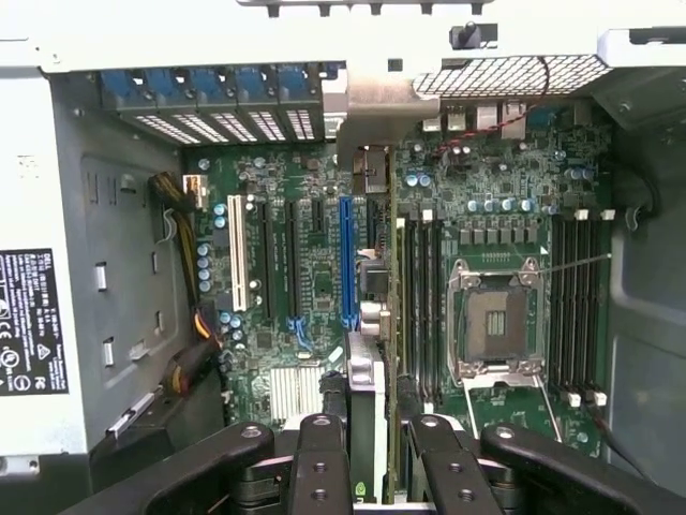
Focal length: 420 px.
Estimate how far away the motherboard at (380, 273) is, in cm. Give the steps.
True span ≈ 31.9 cm
Endpoints: (198, 266), (607, 283)
Span in the image = sqrt((607 - 198)^2 + (283 - 266)^2) = 409 px
Depth = focal length * true span / span in the image = 420 * 31.9 / 409 = 32.8 cm
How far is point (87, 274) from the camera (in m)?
0.194
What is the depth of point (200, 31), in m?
0.165
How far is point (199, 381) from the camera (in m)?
0.279
